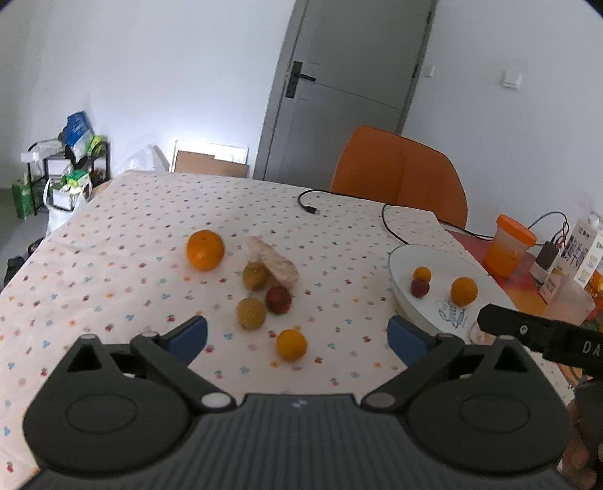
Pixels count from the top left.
How far do you reckon point 151,417 is from point 303,346 (cm)? A rough figure will do. Number only.
Answer:
18
From point 457,405, how far is point 456,148 (cm)? A rough figure will do. Number only.
Answer:
147
I need to know: is point 457,405 over 2.2 cm from the camera? (yes/no)
Answer:
Yes.
how far is it point 383,122 to point 84,351
Answer in cm. A rough figure will do. Number only.
Answer:
190
